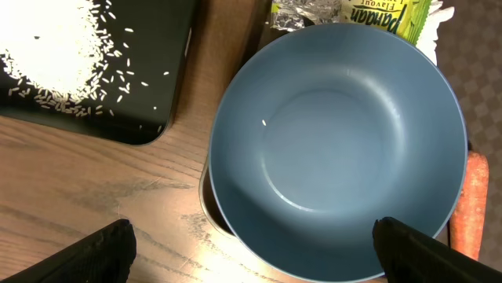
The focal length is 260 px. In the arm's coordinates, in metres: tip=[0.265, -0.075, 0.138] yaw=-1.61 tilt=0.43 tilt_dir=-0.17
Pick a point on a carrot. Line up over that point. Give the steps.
Carrot: pixel (467, 217)
Where the gripper would land: (242, 174)
Offset right in the image ≈ 0.206 m
Offset up in the image ≈ -0.038 m
Image right, in the arm's axes = (cos(yaw), sin(yaw)) = (cos(-1.61), sin(-1.61)) = (-0.039, -0.999)
Image up, in the arm's axes = (-sin(yaw), cos(yaw)) = (0.999, -0.039)
Move = offset right × image right + offset up × image up = 0.206 × (-0.039, -0.999) + (-0.038) × (0.999, -0.039) = (-0.046, -0.204) m
Target = tip + move = (0.265, -0.075) + (-0.046, -0.204) = (0.219, -0.279) m
Distance to move = √((-0.046)² + (-0.204)²) = 0.209 m
Lined up already (within 0.02 m)? 0.209 ≥ 0.02, so no
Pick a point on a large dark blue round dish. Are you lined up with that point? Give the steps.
Large dark blue round dish: pixel (339, 146)
Where the gripper would land: (242, 174)
Offset right in the image ≈ 0.092 m
Offset up in the image ≈ 0.026 m
Image right, in the arm's axes = (cos(yaw), sin(yaw)) = (cos(-1.61), sin(-1.61)) = (-0.039, -0.999)
Image up, in the arm's axes = (-sin(yaw), cos(yaw)) = (0.999, -0.039)
Move = offset right × image right + offset up × image up = 0.092 × (-0.039, -0.999) + 0.026 × (0.999, -0.039) = (0.022, -0.093) m
Target = tip + move = (0.265, -0.075) + (0.022, -0.093) = (0.287, -0.168) m
Distance to move = √(0.022² + (-0.093)²) = 0.096 m
Lined up (within 0.02 m)? 0.096 ≥ 0.02, so no
